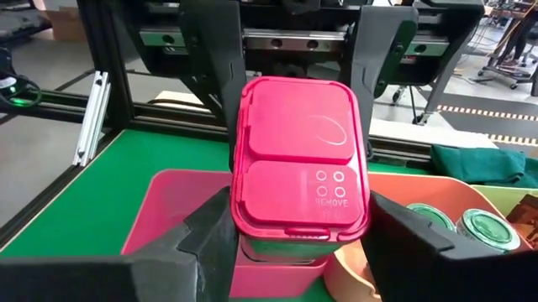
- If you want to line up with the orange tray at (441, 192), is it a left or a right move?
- right
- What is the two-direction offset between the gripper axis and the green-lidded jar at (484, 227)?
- 177 mm to the right, 90 mm down
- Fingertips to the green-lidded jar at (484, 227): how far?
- approx. 224 mm
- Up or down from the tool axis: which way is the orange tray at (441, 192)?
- down
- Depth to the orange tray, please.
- approx. 349 mm
